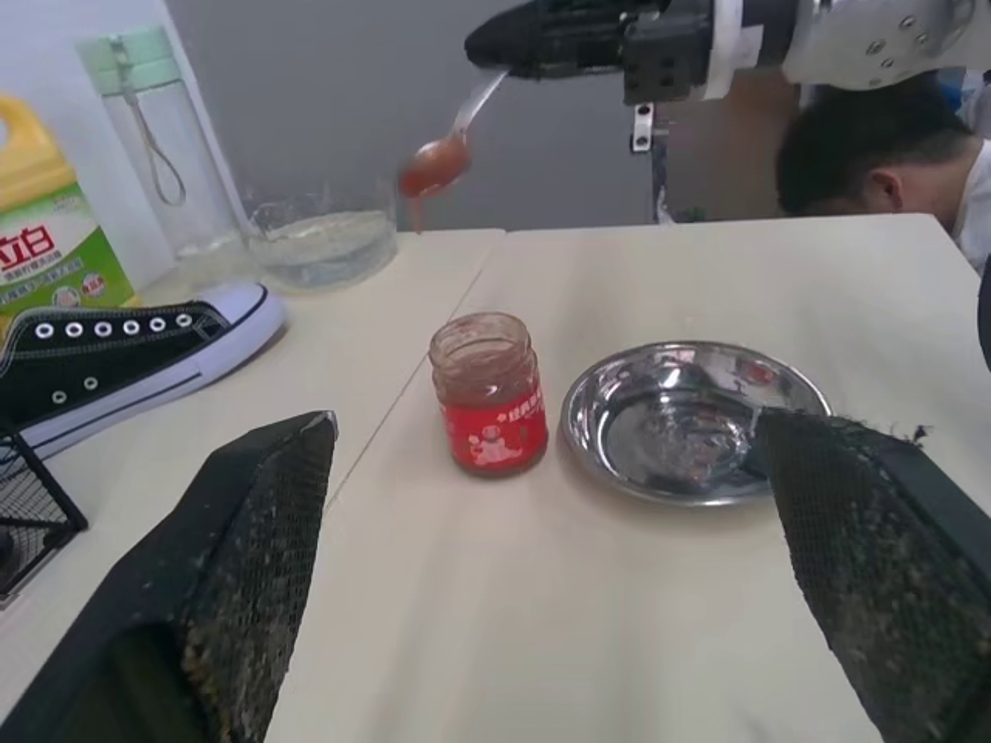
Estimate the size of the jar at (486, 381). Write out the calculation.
Physical size ≈ 9.2 cm
Endpoints: (475, 312), (502, 476)
Size in pixels = √((502 − 475)² + (476 − 312)²) = 166 px
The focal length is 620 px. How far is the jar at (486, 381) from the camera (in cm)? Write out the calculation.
Depth = focal length × physical size ÷ size in pixels = 620 × 9.2 ÷ 166 = 34.4 cm
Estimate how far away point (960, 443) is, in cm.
31.2
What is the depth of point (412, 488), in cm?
35.3
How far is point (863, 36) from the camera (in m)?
0.26
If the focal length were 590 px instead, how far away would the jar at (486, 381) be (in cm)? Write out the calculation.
Depth = focal length × physical size ÷ size in pixels = 590 × 9.2 ÷ 166 = 32.7 cm
